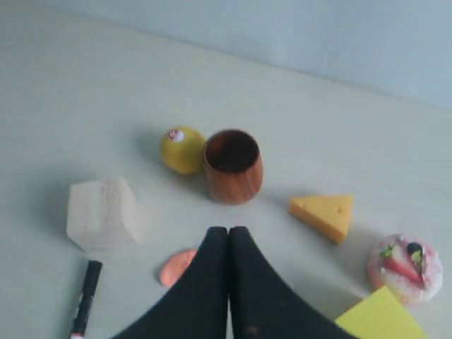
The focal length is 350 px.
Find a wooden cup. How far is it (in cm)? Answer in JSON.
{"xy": [231, 155], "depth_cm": 44.0}
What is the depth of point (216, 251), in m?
0.10
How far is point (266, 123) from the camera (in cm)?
51.3
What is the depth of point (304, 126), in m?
0.51
